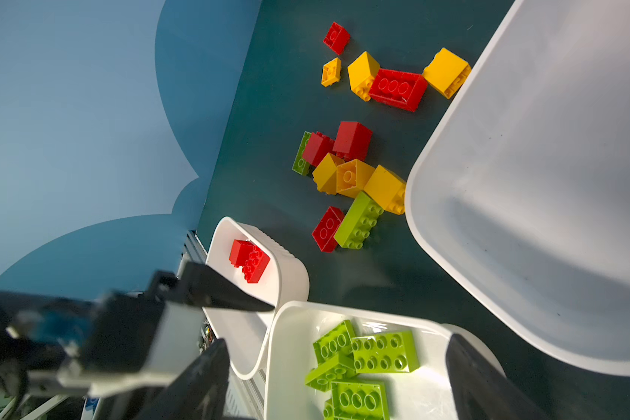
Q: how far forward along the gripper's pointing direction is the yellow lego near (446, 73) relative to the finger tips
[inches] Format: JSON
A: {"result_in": 8.7}
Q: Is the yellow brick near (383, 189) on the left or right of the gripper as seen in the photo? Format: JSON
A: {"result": "right"}
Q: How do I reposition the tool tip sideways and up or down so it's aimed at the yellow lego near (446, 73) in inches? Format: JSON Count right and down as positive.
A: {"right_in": 4.7, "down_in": -3.3}
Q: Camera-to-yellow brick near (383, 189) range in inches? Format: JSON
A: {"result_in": 10.4}
